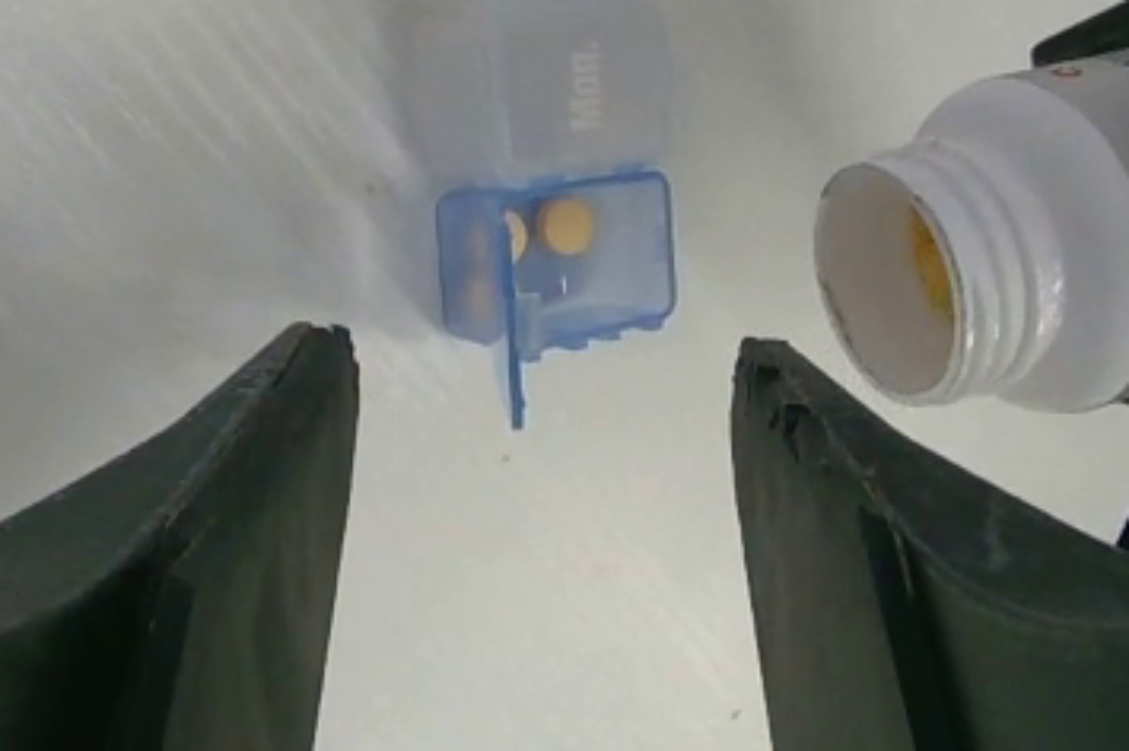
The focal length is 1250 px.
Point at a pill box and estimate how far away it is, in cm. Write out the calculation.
Pixel: (542, 65)
Edges: (412, 126), (670, 119)
Size in the image = √((670 - 412)² + (126 - 119)²) = 258 px
True size ≈ 4.5 cm
Distance = focal length × true size / size in the image = 1250 × 4.5 / 258 = 21.8 cm
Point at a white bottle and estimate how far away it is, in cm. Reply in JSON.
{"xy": [1098, 230], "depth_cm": 16.1}
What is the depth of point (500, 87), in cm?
19.7
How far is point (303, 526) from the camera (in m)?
0.12
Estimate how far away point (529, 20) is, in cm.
20.0
